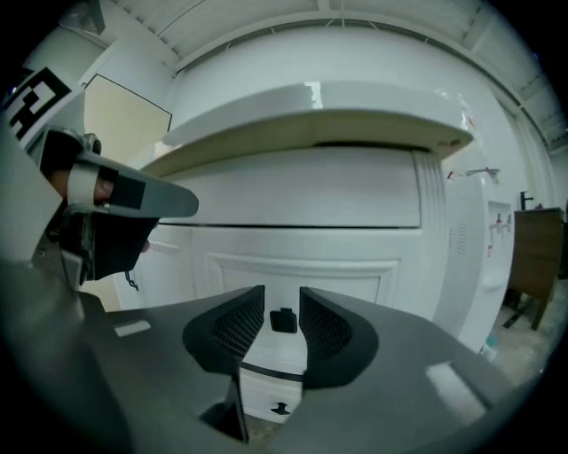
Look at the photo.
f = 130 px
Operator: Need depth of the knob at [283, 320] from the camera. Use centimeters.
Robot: It's about 14.7 cm away.
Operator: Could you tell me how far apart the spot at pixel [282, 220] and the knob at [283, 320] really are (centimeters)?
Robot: Roughly 12.5 cm.
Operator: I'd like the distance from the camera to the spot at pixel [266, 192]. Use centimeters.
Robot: It's about 15.6 cm away.
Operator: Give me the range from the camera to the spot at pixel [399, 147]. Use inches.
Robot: About 4.7 in.
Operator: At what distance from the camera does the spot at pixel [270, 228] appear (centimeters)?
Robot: Roughly 15.7 cm.
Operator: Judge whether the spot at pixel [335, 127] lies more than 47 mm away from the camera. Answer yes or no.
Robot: Yes
